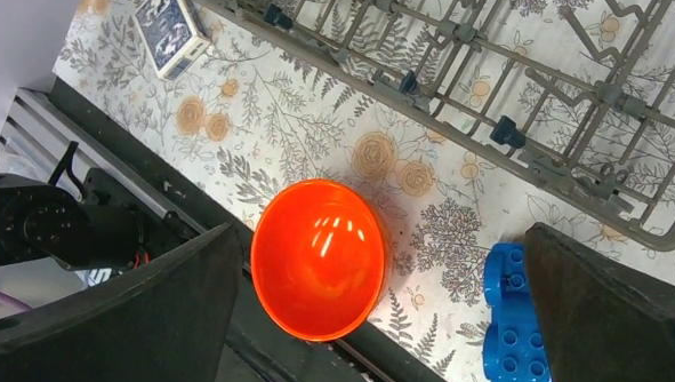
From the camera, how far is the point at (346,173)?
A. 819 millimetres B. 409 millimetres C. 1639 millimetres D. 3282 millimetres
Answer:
B
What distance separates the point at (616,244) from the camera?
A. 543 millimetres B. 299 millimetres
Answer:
B
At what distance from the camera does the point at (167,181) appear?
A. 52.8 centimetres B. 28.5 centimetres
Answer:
A
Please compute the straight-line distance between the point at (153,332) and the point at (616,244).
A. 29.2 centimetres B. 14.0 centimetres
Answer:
A
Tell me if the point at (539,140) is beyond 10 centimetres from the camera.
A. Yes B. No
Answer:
A
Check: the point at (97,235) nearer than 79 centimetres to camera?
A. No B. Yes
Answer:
B
